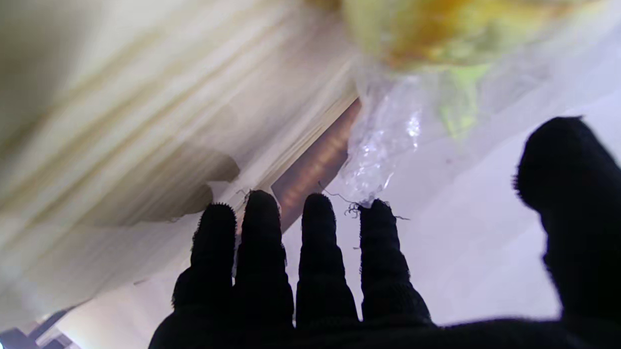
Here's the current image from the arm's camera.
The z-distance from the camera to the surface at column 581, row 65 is 10.7 inches.
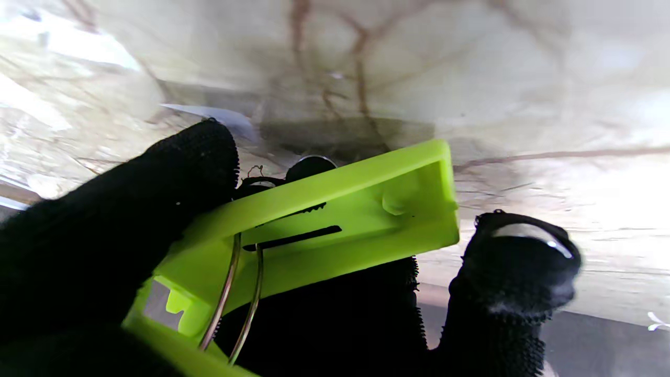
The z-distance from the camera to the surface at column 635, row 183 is 2.7 inches.
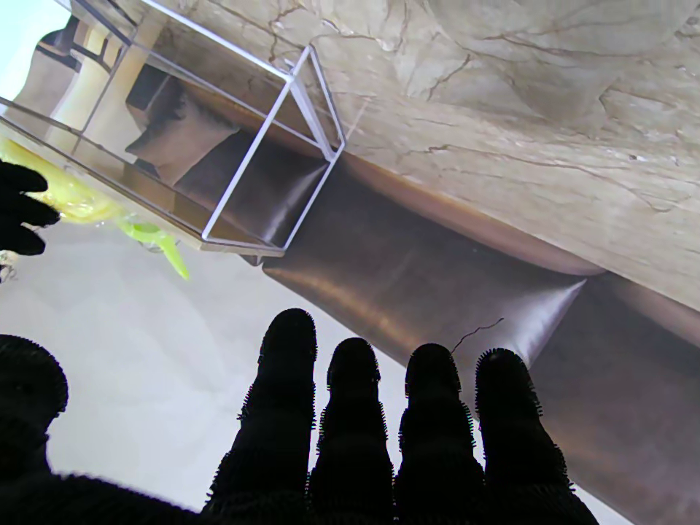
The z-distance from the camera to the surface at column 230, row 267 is 24.2 inches.
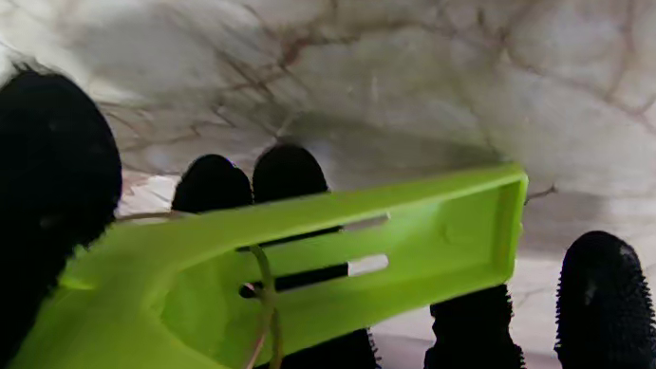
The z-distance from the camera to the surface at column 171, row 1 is 3.3 inches.
